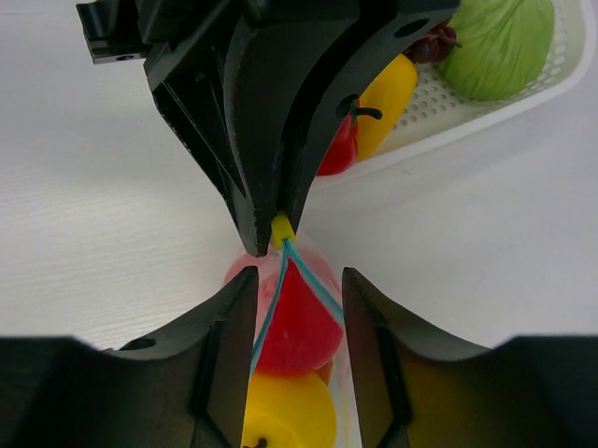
### From the wrist camera view, is the green vegetable on the gripper's left side?
no

### how far is the yellow pepper seen at (389, 92) in front of gripper along the direction its pointing
[cm] Roughly is fine.
around 17 cm

### How far forward is the green vegetable, measured from the fingertips along where the gripper points (cm)? Roughly is fine.
around 23 cm

### What's the lateral misalignment of the yellow pepper seen at (389, 92) relative to the jaws (cm)? Roughly is fine.
7 cm right

